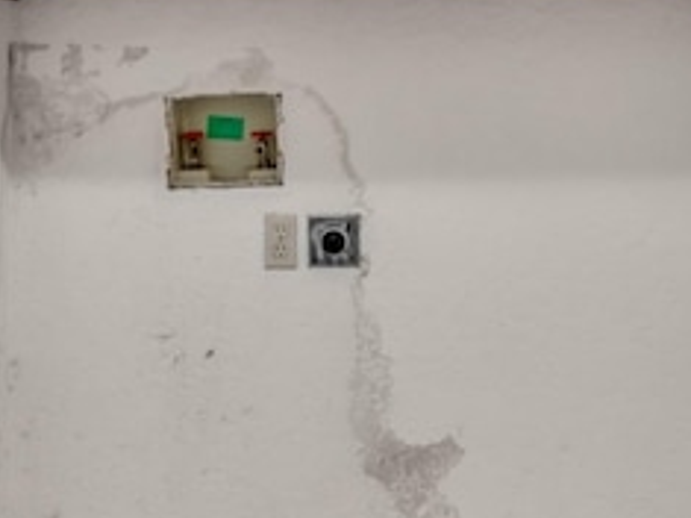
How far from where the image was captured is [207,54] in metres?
1.96

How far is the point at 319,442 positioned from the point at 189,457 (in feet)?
0.87

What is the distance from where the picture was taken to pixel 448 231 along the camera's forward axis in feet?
6.43

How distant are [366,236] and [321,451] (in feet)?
1.47

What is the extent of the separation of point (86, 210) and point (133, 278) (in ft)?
0.54

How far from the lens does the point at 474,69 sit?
193 centimetres

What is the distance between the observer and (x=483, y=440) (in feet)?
6.53

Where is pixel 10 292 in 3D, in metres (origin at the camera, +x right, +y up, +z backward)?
(-0.67, -0.07, -1.99)

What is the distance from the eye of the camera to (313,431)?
2.01 m

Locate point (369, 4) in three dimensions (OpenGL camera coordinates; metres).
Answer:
(0.05, 0.51, -1.94)

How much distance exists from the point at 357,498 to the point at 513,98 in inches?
34.4

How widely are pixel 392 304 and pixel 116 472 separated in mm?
659

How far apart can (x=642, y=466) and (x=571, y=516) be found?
0.18 meters

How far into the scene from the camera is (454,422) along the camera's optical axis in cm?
199

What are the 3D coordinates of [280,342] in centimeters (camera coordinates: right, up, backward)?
(-13, -17, -199)

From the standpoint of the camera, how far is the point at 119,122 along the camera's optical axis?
197 cm

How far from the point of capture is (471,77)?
6.34 ft

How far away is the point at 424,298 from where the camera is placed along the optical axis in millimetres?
1975
